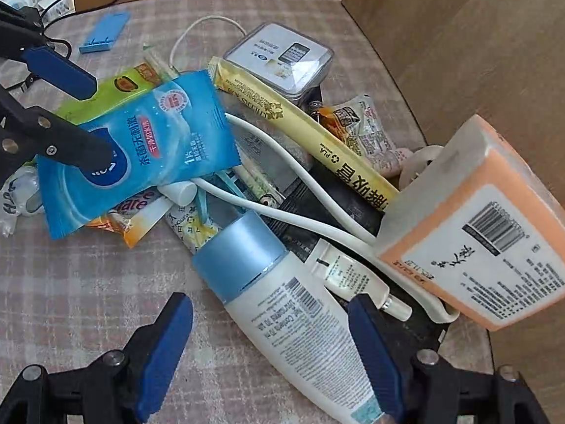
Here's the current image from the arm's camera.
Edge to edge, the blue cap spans 2.9 cm.
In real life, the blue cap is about 4.1 cm long.
